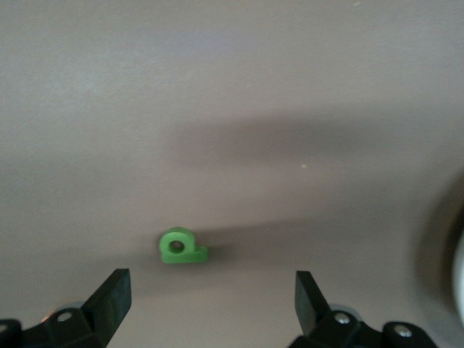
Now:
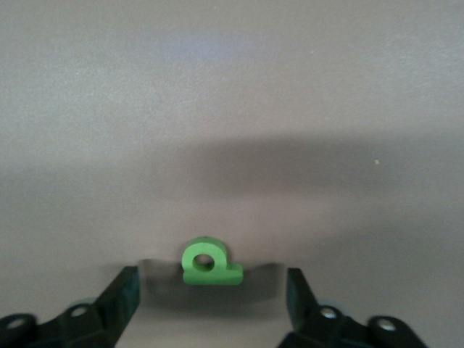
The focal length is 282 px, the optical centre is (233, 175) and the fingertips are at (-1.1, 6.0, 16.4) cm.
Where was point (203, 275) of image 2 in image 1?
[176, 256]
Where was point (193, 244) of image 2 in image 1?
[168, 233]
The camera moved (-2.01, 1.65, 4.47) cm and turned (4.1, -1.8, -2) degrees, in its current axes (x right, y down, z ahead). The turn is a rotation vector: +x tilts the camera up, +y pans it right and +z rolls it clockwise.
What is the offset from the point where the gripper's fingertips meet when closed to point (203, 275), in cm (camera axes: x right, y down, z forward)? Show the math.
Match in image 1: (176, 256)
Lens distortion: small
With the camera's turn undone = (176, 256) rotated by (-4.1, 1.8, 2) degrees = (181, 276)
Shift in x = 181 - 203 = -22 px
Pixels from centre = 181 - 233 = -52 px
Depth = (focal length * move right - pixels from centre * move ahead) / shift = (282 * (-2.01) - (-52) * 4.47) / (-22) = (-566.82 - (-232.44)) / (-22) = -334.38 / (-22) = 15.2 cm
Right of the camera = (x - centre x) * depth / focal length = (203 - 233) * 15.2 / 282 = -1.6 cm
Down from the camera = (y - centre y) * depth / focal length = (275 - 175) * 15.2 / 282 = 5.4 cm
Offset = (right, down, depth) - fingertips = (-1.6, 5.4, 15.2) - (-1.1, 6.0, 16.4) = (-0.5, -0.6, -1.2) cm
Between the fingers? yes
